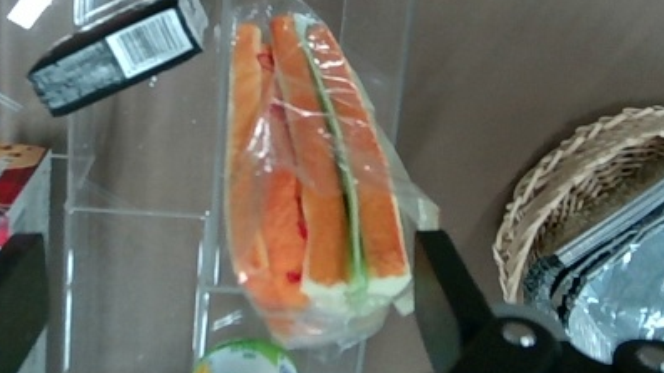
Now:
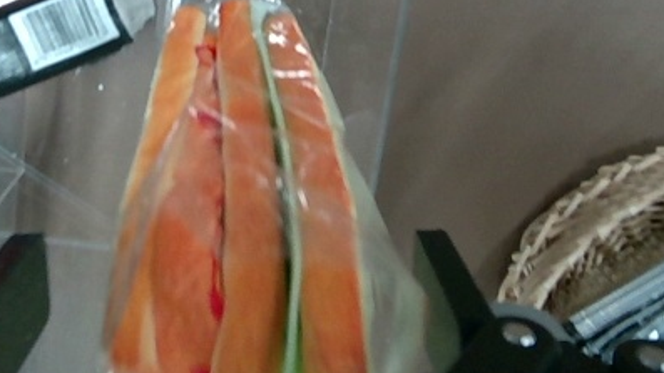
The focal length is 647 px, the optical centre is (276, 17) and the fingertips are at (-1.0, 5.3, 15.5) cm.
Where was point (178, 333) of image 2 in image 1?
[280, 249]
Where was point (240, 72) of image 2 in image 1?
[293, 73]
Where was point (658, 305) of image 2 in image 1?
[624, 236]
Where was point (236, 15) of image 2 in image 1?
[285, 30]
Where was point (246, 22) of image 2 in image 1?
[293, 34]
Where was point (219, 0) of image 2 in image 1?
[270, 18]
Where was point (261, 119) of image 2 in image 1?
[315, 106]
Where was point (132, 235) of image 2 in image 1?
[241, 189]
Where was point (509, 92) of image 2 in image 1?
[499, 67]
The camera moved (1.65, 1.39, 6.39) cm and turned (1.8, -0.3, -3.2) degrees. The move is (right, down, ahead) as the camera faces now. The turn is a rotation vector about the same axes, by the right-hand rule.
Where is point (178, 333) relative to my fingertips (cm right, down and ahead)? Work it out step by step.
In image 1: (280, 249)
Lens distortion: small
Corrected for the turn = (280, 249) rotated by (-1.8, 0.3, 3.2) degrees = (270, 272)
Disparity in x = 270 - 178 = 92 px
Pixels from centre = 270 - 276 = -6 px
Depth = (focal length * move right - pixels from centre * move ahead) / disparity = (647 * 1.65 - (-6) * 6.39) / 92 = (1067.55 - (-38.34)) / 92 = 1105.89 / 92 = 12.0 cm
Right of the camera = (x - centre x) * depth / focal length = (178 - 276) * 12.0 / 647 = -1.8 cm
Down from the camera = (y - centre y) * depth / focal length = (333 - 17) * 12.0 / 647 = 5.9 cm
From the fingertips = (right, down, depth) - fingertips = (-1.8, 5.9, 12.0) - (-1.0, 5.3, 15.5) = (-0.8, 0.6, -3.5) cm
If I closed now, would that point be between the fingertips? maybe
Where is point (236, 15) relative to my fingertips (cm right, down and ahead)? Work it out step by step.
In image 1: (285, 30)
Lens distortion: small
Corrected for the turn = (285, 30) rotated by (-1.8, 0.3, 3.2) degrees = (287, 51)
Disparity in x = 287 - 236 = 51 px
Pixels from centre = 287 - 276 = 11 px
Depth = (focal length * move right - pixels from centre * move ahead) / disparity = (647 * 1.65 - 11 * 6.39) / 51 = (1067.55 - 70.29) / 51 = 997.26 / 51 = 19.6 cm
Right of the camera = (x - centre x) * depth / focal length = (236 - 276) * 19.6 / 647 = -1.2 cm
Down from the camera = (y - centre y) * depth / focal length = (15 - 17) * 19.6 / 647 = -0.1 cm
From the fingertips = (right, down, depth) - fingertips = (-1.2, -0.1, 19.6) - (-1.0, 5.3, 15.5) = (-0.2, -5.4, 4.1) cm
If I closed now, would that point be between the fingertips? no
